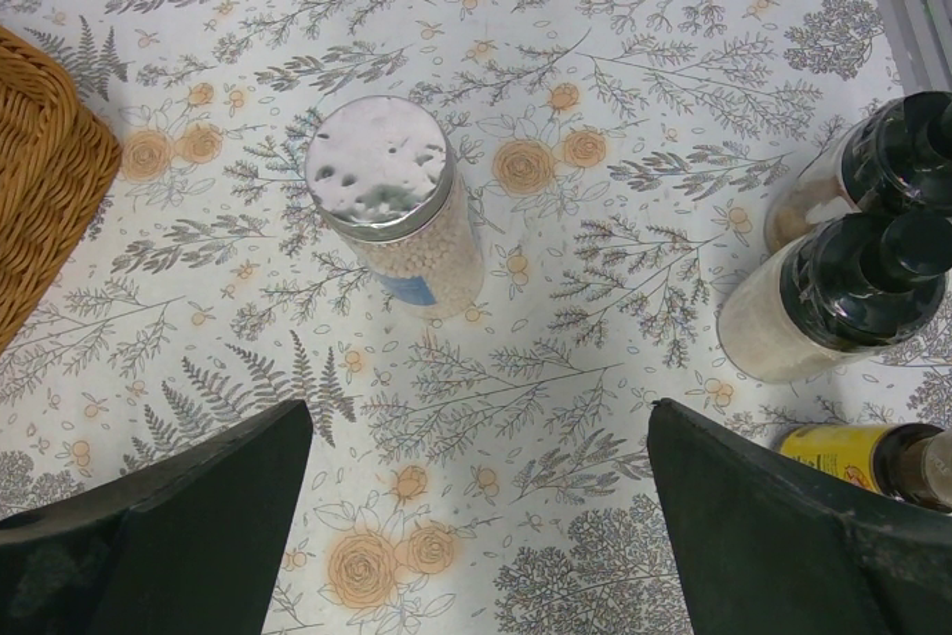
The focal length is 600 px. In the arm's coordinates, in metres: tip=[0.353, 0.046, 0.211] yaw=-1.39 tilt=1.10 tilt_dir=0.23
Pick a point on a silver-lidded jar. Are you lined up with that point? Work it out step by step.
Silver-lidded jar: at (385, 185)
Spot straight below the gripper: (510, 445)
Gap right in the image ≈ -0.039 m
Gap up in the image ≈ 0.091 m
Image right, in the arm's axes = (cos(yaw), sin(yaw)) = (cos(-1.39), sin(-1.39)) = (0.180, -0.984)
Image up, in the arm's axes = (-sin(yaw), cos(yaw)) = (0.984, 0.180)
Move = gap right * image right + gap up * image up = -0.039 * (0.180, -0.984) + 0.091 * (0.984, 0.180) = (0.083, 0.055) m
Goal = tip + move = (0.353, 0.046) + (0.083, 0.055) = (0.436, 0.101) m
Distance to move = sqrt(0.083^2 + 0.055^2) = 0.100 m
Lined up (within 0.02 m)? 0.100 >= 0.02, so no
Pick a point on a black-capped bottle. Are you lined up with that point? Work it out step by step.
Black-capped bottle: at (840, 297)
Spot straight below the gripper: (510, 445)
Gap right in the image ≈ 0.140 m
Gap up in the image ≈ 0.053 m
Image right, in the arm's axes = (cos(yaw), sin(yaw)) = (cos(-1.39), sin(-1.39)) = (0.180, -0.984)
Image up, in the arm's axes = (-sin(yaw), cos(yaw)) = (0.984, 0.180)
Move = gap right * image right + gap up * image up = 0.140 * (0.180, -0.984) + 0.053 * (0.984, 0.180) = (0.077, -0.128) m
Goal = tip + move = (0.353, 0.046) + (0.077, -0.128) = (0.430, -0.082) m
Distance to move = sqrt(0.077^2 + (-0.128)^2) = 0.149 m
Lined up (within 0.02 m)? 0.149 >= 0.02, so no
